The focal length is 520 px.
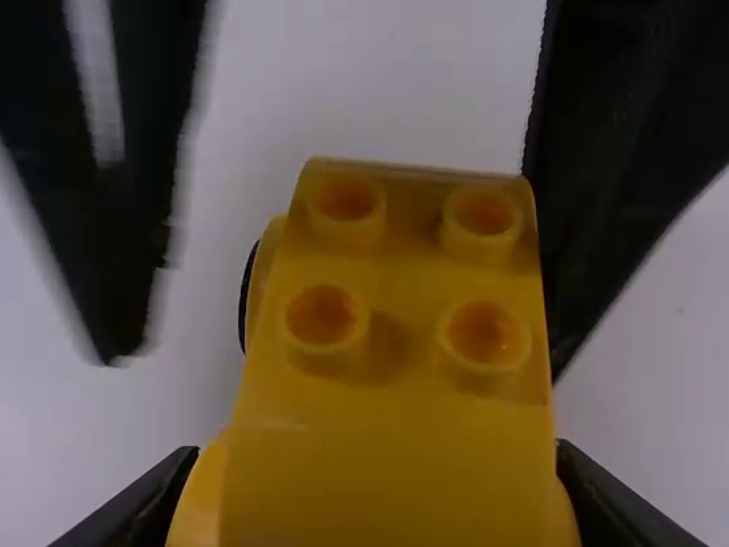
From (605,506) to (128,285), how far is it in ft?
0.238

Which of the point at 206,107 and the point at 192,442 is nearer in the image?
the point at 192,442

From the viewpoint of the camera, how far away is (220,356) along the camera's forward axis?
0.120m

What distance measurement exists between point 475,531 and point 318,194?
0.045 m

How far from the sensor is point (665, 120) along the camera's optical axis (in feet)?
0.169

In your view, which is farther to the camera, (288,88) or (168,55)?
(288,88)

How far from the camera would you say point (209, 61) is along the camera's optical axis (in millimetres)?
191

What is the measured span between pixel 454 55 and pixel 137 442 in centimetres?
16.6

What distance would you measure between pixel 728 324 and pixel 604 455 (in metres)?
0.051

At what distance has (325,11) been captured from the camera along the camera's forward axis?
0.214 meters

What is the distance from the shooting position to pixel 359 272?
66 mm

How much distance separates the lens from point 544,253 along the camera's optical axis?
6.8cm

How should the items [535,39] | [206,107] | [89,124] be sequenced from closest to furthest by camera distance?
[89,124], [206,107], [535,39]

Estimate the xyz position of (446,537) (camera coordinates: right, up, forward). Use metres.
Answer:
(0.008, -0.027, 0.053)

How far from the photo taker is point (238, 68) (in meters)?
0.189

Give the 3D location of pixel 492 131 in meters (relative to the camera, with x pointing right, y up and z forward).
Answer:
(0.041, 0.046, 0.168)

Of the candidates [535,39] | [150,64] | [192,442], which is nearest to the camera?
[150,64]

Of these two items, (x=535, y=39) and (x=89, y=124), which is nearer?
(x=89, y=124)

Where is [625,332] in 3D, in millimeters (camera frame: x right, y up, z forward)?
(63, -14, 124)

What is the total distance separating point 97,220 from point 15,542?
2.87 inches

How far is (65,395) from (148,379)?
0.018 metres

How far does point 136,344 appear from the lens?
3.11 inches

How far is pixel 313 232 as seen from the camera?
0.228ft
